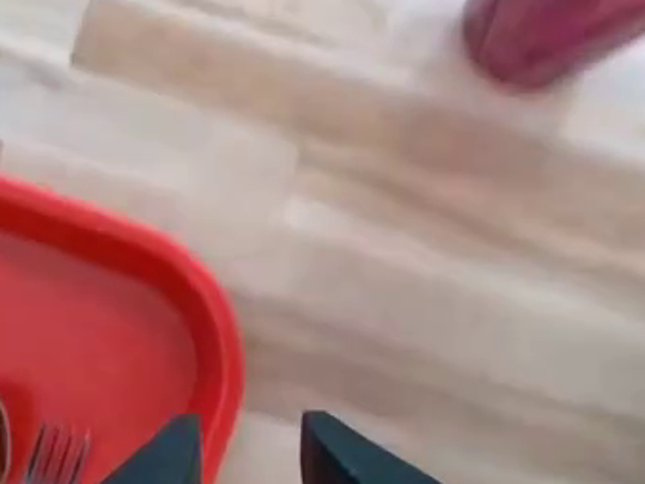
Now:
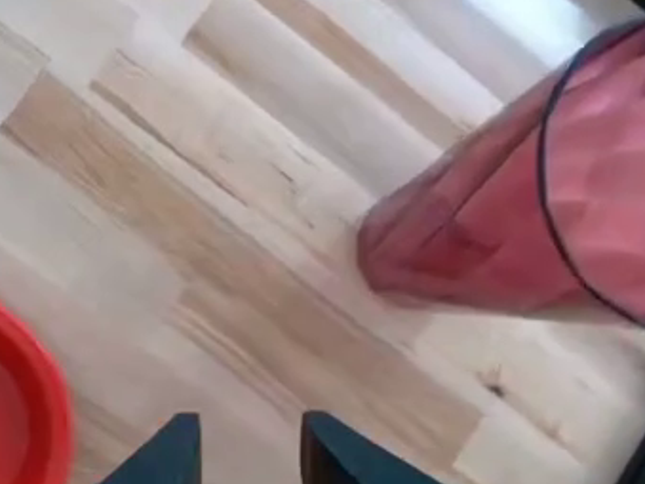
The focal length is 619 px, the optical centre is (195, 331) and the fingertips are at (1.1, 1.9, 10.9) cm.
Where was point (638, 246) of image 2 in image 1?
out of view
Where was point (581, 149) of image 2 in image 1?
out of view
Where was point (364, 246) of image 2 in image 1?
[474, 37]
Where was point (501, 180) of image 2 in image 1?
out of view
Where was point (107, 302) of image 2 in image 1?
[225, 190]
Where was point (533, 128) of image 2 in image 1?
out of view
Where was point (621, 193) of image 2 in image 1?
out of view
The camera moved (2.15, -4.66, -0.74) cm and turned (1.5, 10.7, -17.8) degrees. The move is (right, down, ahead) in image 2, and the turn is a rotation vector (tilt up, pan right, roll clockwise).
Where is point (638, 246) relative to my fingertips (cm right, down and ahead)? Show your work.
Same point in image 1: out of view, so can't triangulate
Estimated depth ≈ 21.9 cm
Right of the camera ≈ 15.9 cm
Down from the camera ≈ -3.0 cm
Offset = (right, down, depth) − fingertips = (15.9, -3.0, 21.9) − (1.1, 1.9, 10.9) = (14.8, -4.9, 11.0) cm
Between the fingers? no
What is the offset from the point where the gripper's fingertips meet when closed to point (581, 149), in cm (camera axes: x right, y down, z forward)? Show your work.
Same point in image 1: out of view, so can't triangulate
Estimated depth ≈ 22.9 cm
Right of the camera = (x − centre x) × depth ÷ focal length = (581 − 195) × 22.9 ÷ 619 = 14.3 cm
Down from the camera = (y − centre y) × depth ÷ focal length = (149 − 331) × 22.9 ÷ 619 = -6.7 cm
Offset = (right, down, depth) − fingertips = (14.3, -6.7, 22.9) − (1.1, 1.9, 10.9) = (13.2, -8.6, 12.0) cm
Between the fingers? no
